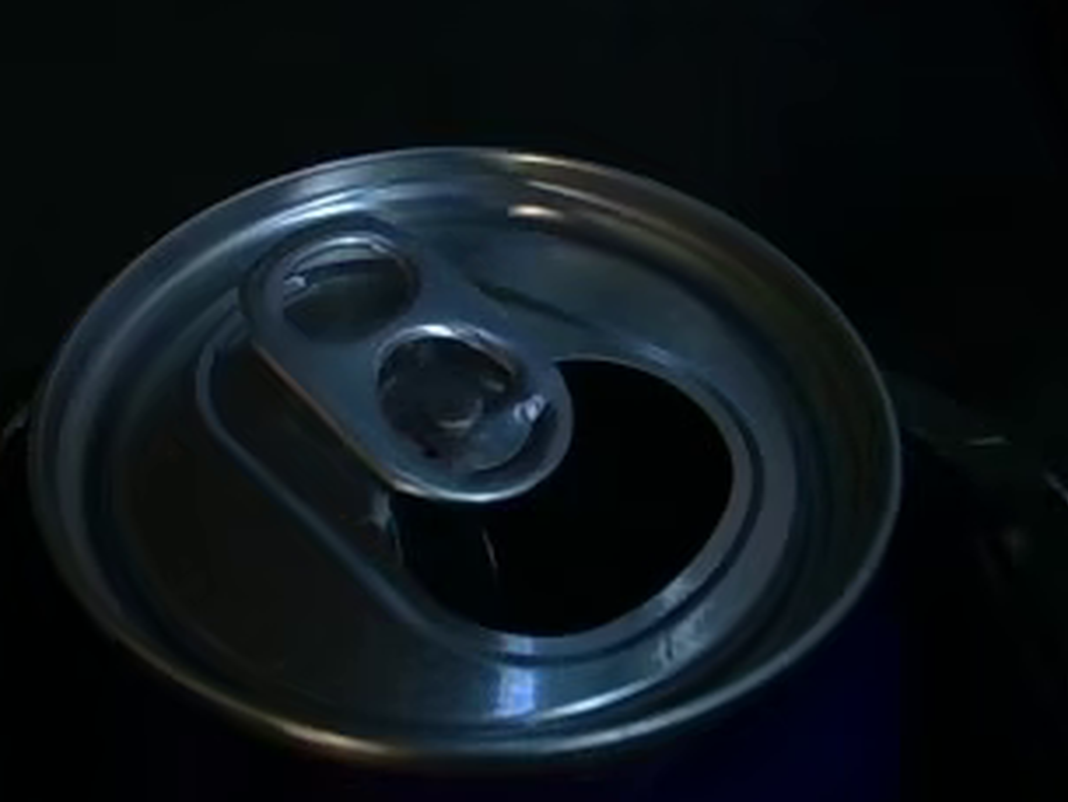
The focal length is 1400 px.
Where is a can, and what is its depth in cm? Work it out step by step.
Position in the image: (467, 478)
Edge pixels: (78, 611), (884, 611)
Apparent size = 884 - 78 = 806 px
Physical size: about 4.2 cm
Distance from the camera = focal length * physical size / apparent size = 1400 * 4.2 / 806 = 7.3 cm
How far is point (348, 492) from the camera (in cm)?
7.7
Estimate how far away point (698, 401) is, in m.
0.08
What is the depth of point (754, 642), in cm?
6.9
